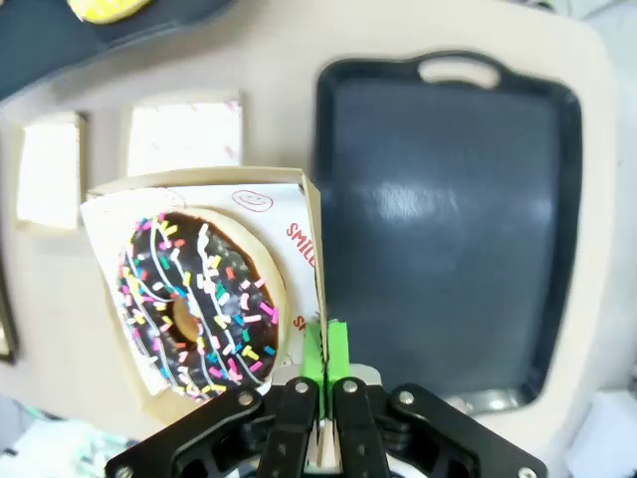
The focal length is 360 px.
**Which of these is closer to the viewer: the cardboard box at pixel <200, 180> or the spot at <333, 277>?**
the cardboard box at pixel <200, 180>

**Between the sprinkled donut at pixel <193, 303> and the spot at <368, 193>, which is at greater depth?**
the spot at <368, 193>

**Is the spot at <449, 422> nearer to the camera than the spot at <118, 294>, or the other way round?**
the spot at <449, 422>

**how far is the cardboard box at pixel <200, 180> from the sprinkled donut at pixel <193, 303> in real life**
50 mm

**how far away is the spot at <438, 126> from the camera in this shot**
332 mm

